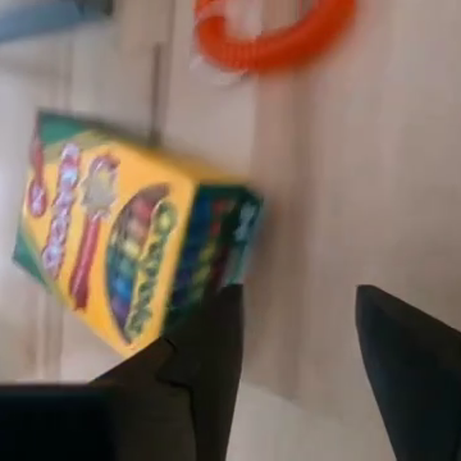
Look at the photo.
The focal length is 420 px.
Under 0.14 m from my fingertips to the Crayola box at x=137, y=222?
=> yes
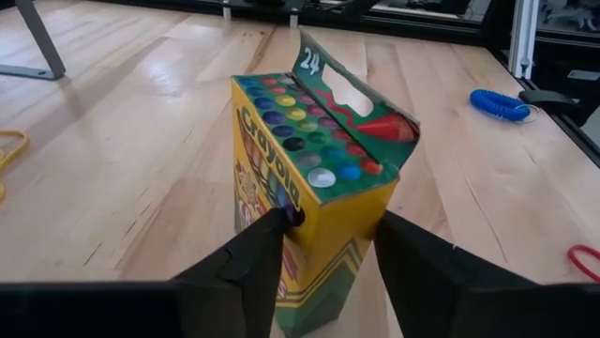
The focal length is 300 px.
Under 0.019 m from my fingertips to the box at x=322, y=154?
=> no
